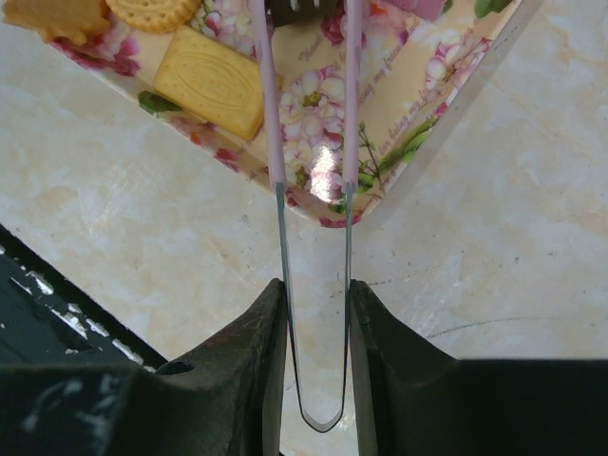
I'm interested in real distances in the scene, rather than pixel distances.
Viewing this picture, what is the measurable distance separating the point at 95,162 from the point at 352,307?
0.169 meters

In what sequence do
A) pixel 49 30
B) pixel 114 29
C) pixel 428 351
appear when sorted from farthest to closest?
1. pixel 114 29
2. pixel 49 30
3. pixel 428 351

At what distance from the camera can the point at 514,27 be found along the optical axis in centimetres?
19.3

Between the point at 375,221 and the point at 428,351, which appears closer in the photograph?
the point at 428,351

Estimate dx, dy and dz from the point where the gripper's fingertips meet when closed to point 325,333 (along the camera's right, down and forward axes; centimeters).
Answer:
(0.4, 3.3, 6.3)

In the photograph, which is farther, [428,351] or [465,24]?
[465,24]

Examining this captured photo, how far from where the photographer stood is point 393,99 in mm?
199

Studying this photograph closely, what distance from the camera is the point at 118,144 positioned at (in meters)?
0.221

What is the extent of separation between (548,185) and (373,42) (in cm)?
11.1

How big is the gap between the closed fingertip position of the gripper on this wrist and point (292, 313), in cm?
6.6

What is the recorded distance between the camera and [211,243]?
217 millimetres

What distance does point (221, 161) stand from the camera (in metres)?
0.195

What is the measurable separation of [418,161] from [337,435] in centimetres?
14.8

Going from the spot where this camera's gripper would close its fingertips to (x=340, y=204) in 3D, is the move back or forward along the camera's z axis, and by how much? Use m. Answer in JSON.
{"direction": "forward", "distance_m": 0.055}

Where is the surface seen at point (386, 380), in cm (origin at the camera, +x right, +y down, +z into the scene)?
(1.3, 2.4, 6.3)

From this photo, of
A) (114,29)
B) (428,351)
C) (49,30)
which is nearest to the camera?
(428,351)

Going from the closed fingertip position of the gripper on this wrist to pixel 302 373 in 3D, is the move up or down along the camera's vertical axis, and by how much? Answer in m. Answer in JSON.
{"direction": "down", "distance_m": 0.055}

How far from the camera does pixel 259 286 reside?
21.5cm

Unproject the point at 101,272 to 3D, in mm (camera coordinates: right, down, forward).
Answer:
(-107, 24, 225)

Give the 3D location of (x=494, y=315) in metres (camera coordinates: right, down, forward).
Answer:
(0.097, 0.045, 0.201)

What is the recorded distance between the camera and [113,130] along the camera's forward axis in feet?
0.723

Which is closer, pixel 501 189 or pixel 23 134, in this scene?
pixel 501 189

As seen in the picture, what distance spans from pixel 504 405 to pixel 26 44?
0.899 feet

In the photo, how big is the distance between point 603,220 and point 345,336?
0.465 feet

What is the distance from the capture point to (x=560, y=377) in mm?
32

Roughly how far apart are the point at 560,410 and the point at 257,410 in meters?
0.056

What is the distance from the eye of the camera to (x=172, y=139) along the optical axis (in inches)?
8.54
